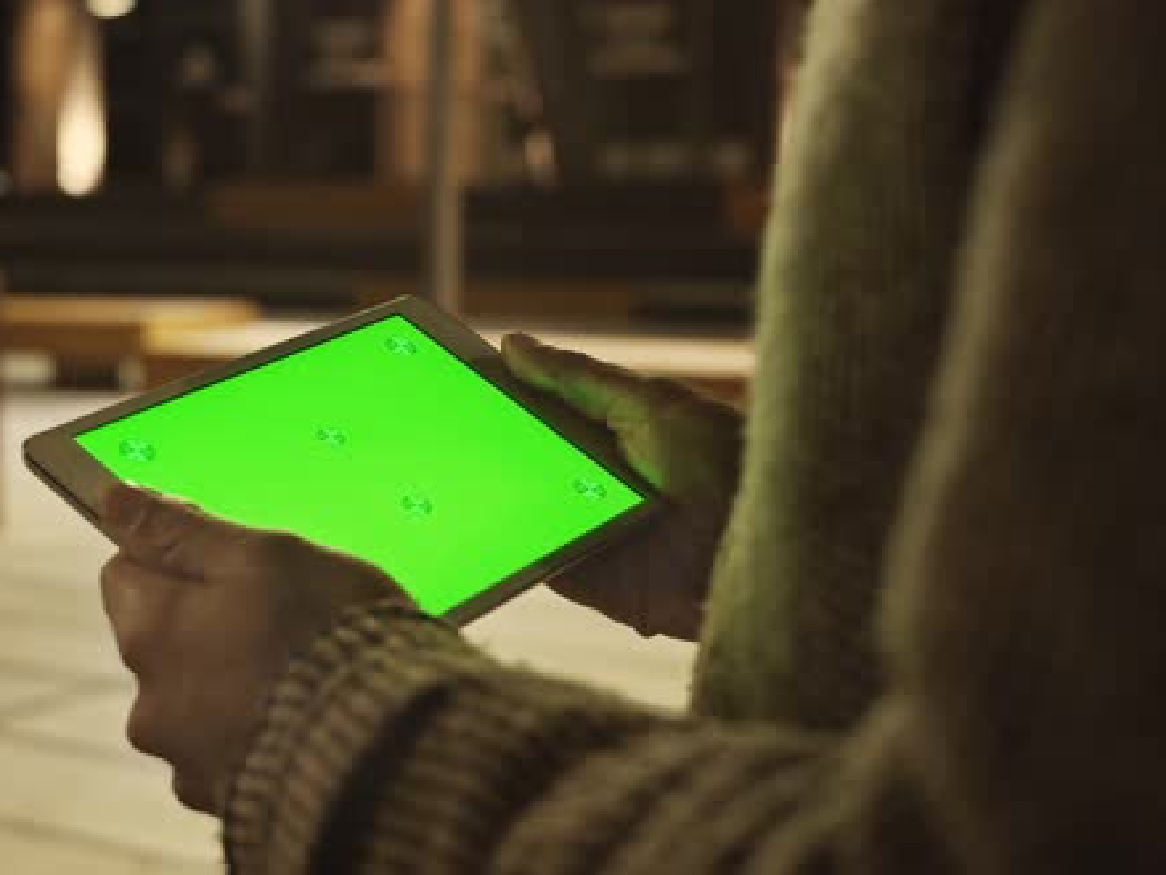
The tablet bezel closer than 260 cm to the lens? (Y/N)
Y
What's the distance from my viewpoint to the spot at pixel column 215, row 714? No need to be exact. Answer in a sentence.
The distance between the camera and the spot at pixel column 215, row 714 comes out to 99 cm.
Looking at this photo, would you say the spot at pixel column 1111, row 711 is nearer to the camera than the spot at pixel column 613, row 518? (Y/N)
Y
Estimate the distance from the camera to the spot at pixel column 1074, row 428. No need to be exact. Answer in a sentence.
From where the picture was taken, the spot at pixel column 1074, row 428 is about 85 cm away.
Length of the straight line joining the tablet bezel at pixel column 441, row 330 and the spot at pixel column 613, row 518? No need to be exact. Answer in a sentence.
Between the tablet bezel at pixel column 441, row 330 and the spot at pixel column 613, row 518, the distance is 11 cm.
